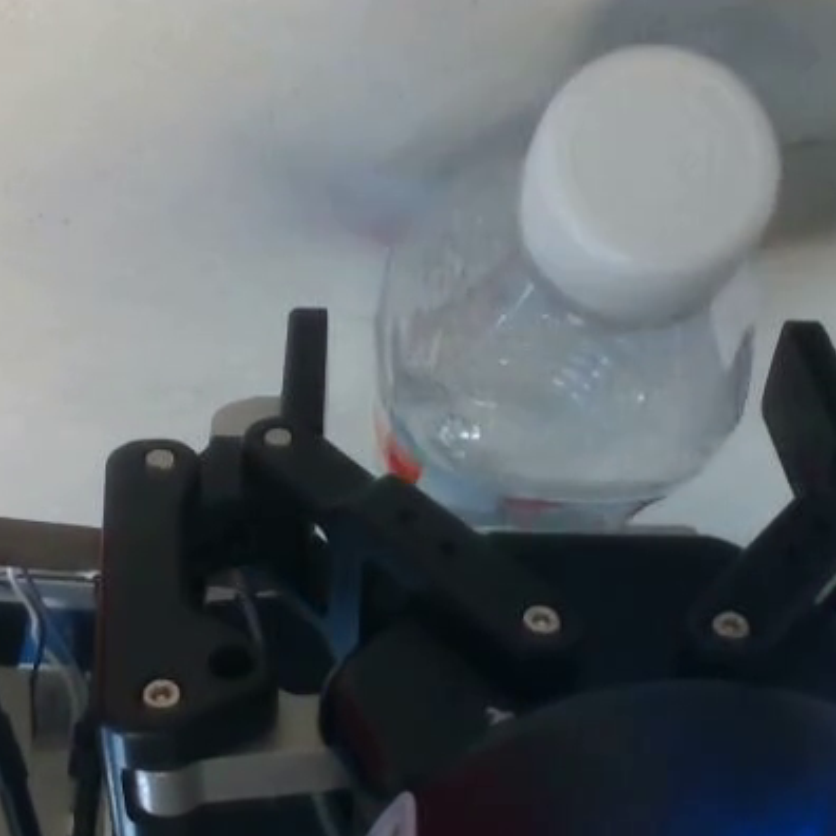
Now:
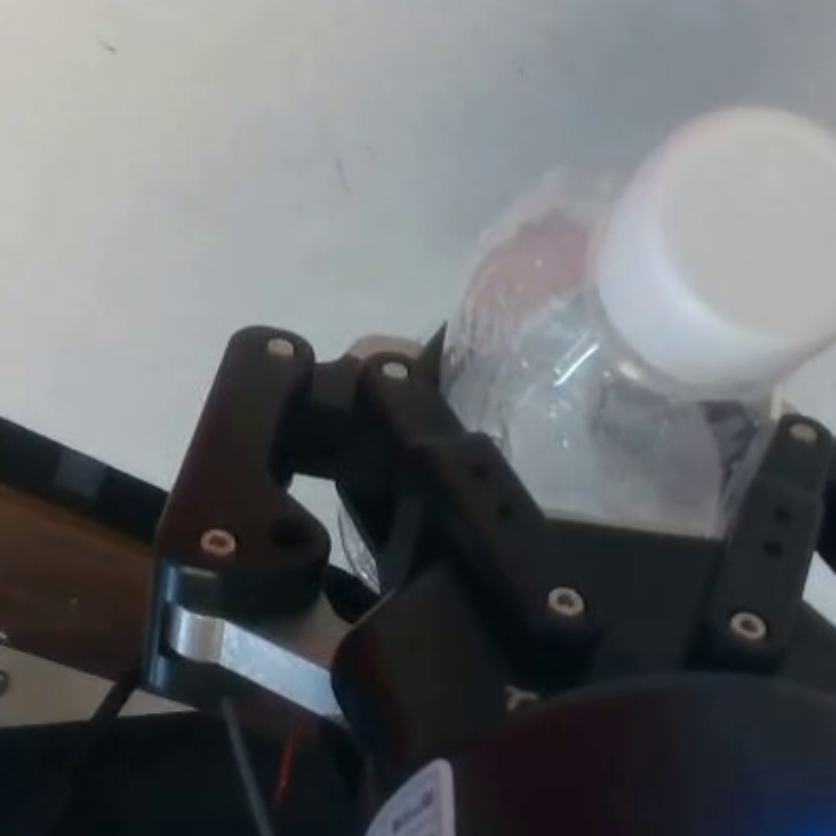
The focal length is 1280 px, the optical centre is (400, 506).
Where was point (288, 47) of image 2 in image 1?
[90, 345]
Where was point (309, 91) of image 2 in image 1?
[132, 363]
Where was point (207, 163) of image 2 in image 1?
[70, 400]
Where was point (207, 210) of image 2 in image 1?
[93, 420]
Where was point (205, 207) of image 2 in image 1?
[90, 419]
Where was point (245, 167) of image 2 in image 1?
[109, 399]
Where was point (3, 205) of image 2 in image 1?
out of view
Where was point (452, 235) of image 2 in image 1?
[344, 414]
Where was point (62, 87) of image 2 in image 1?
out of view
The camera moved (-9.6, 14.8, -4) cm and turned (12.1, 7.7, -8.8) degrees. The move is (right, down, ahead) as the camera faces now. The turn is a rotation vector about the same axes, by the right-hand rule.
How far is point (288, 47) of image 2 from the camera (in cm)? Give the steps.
In image 1: (90, 345)
Lens distortion: small
With the camera's turn undone = (90, 345) rotated by (-12.1, -7.7, 8.8) degrees = (-87, 554)
Parallax in y = 554 - 47 = 507 px
Pixels from centre = 554 - 506 = 48 px
Depth = (focal length · move down - pixels from centre · move ahead) / parallax = (1280 · 14.8 - 48 · (-4)) / 507 = (18944 - (-192)) / 507 = 19136 / 507 = 37.7 cm
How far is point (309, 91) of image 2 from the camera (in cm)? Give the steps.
In image 1: (132, 363)
Lens distortion: small
With the camera's turn undone = (132, 363) rotated by (-12.1, -7.7, 8.8) degrees = (-47, 579)
Parallax in y = 579 - 91 = 488 px
Pixels from centre = 579 - 506 = 73 px
Depth = (focal length · move down - pixels from centre · move ahead) / parallax = (1280 · 14.8 - 73 · (-4)) / 488 = (18944 - (-292)) / 488 = 19236 / 488 = 39.4 cm
